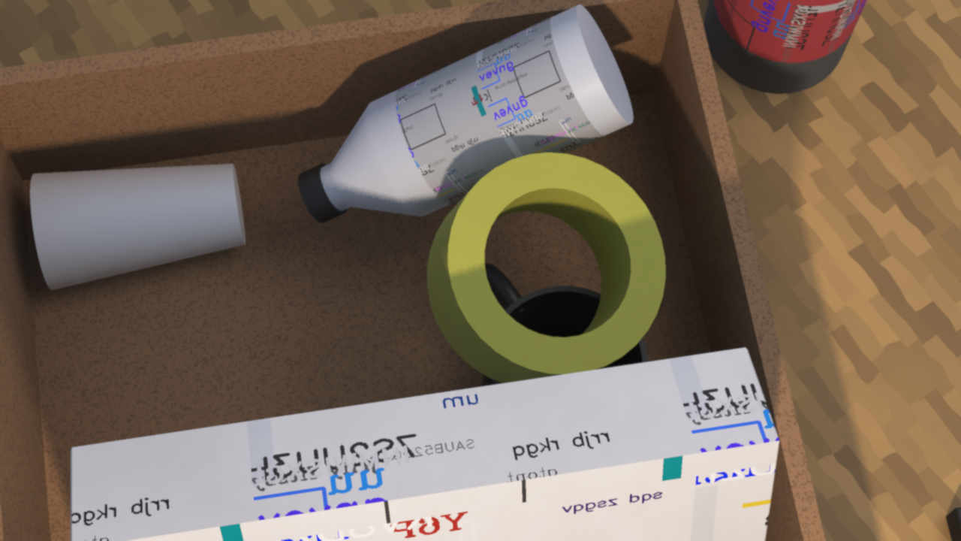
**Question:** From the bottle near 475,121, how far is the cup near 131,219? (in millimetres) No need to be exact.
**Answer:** 206mm.

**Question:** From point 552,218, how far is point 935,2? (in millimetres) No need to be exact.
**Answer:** 282mm.

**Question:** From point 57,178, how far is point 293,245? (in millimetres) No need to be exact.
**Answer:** 140mm.

